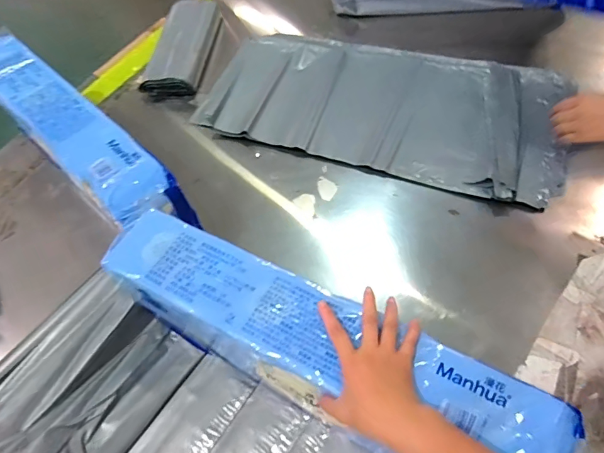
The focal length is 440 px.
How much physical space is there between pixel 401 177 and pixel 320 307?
0.456 metres

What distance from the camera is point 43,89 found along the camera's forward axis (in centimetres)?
84.3

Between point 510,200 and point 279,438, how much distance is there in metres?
0.581

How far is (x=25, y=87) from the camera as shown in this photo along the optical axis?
84.8 cm

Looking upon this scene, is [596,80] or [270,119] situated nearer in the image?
[270,119]

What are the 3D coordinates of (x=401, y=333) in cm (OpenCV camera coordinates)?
(11.7, 12.6, 50.9)

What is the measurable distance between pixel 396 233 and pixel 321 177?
195 millimetres

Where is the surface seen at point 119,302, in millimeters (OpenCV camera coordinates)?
(-314, 132, 768)

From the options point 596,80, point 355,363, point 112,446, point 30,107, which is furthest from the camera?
point 596,80

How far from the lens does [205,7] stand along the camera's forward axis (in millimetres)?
1301

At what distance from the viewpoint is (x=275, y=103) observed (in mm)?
1023

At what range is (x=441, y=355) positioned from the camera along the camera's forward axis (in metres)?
0.488

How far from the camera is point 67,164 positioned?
74.2 cm

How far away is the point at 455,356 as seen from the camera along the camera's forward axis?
1.596ft

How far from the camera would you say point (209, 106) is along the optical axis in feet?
3.497

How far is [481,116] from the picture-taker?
0.926m

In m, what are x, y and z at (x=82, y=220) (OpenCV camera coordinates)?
(-0.467, -0.013, 0.951)

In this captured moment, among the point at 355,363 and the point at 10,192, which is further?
the point at 10,192

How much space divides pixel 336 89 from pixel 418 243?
0.433m

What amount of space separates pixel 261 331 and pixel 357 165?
1.611 ft

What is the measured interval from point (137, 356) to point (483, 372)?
536 millimetres

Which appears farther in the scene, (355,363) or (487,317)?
(487,317)

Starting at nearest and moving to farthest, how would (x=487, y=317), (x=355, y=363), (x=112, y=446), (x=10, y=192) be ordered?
(x=355, y=363), (x=112, y=446), (x=487, y=317), (x=10, y=192)
